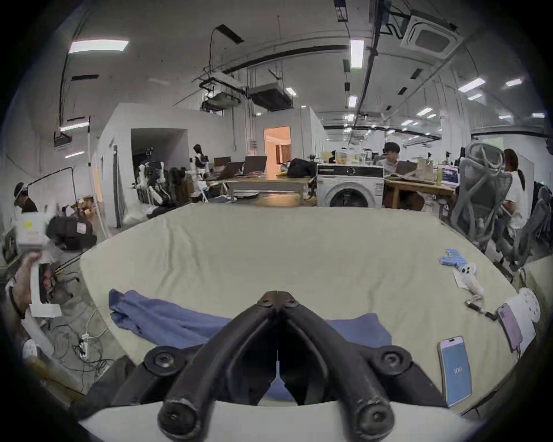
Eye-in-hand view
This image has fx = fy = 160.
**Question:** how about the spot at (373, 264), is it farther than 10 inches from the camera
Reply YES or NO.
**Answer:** YES

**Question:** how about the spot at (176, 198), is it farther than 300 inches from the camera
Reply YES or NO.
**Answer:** NO

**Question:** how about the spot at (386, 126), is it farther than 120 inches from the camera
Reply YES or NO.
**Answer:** YES

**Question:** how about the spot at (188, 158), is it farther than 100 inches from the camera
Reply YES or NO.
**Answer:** YES

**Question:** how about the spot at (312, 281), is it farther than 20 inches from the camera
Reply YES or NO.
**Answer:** NO

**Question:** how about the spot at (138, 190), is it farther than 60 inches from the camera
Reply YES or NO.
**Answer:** YES

